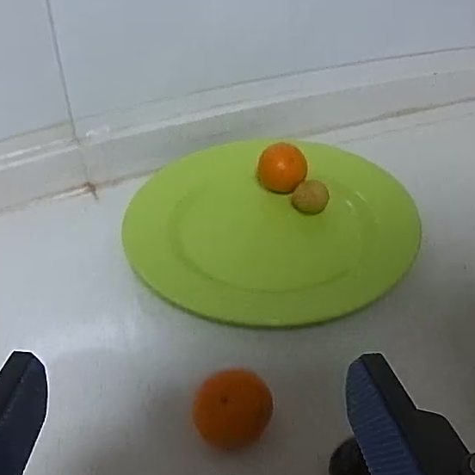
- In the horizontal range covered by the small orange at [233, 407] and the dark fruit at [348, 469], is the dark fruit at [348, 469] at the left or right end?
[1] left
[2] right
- 2
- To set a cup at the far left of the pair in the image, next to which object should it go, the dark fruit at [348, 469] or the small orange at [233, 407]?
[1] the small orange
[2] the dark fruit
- 1
